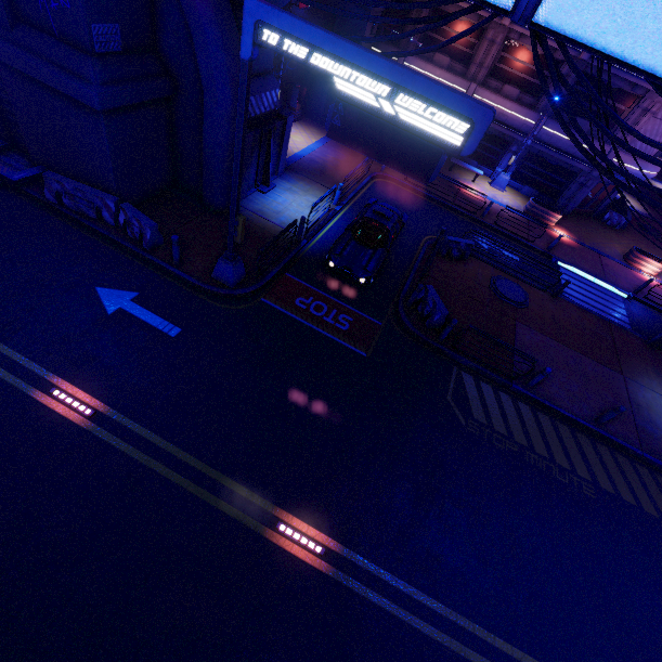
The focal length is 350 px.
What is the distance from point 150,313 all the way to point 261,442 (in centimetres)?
523

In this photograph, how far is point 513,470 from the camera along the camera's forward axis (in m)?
10.5

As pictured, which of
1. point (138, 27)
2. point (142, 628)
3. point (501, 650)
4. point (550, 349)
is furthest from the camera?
point (550, 349)

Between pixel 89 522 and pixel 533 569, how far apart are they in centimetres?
1038

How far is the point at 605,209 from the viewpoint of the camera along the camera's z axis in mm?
27174

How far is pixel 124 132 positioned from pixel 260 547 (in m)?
12.8

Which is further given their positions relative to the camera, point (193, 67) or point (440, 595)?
point (193, 67)

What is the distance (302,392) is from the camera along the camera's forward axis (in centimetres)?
1013

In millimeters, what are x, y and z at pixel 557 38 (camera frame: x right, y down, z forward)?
(4586, -5917, 7183)

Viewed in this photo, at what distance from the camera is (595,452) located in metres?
11.9

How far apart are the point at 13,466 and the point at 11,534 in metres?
1.35

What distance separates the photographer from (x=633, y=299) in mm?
20465

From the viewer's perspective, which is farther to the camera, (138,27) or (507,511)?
(138,27)

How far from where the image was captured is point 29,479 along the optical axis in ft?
22.9

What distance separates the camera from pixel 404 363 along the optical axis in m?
12.0

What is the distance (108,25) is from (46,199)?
5.84 m

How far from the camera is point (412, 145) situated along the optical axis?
23.7 ft

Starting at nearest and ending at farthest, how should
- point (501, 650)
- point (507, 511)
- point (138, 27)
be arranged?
1. point (501, 650)
2. point (507, 511)
3. point (138, 27)

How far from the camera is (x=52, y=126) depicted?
11313 millimetres

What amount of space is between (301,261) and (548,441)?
35.9ft

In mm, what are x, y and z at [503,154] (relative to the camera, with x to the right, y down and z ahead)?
(12474, -12761, 25484)

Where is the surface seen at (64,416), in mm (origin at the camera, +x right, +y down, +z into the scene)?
(-6168, 1988, 7921)

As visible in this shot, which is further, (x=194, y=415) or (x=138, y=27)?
(x=138, y=27)
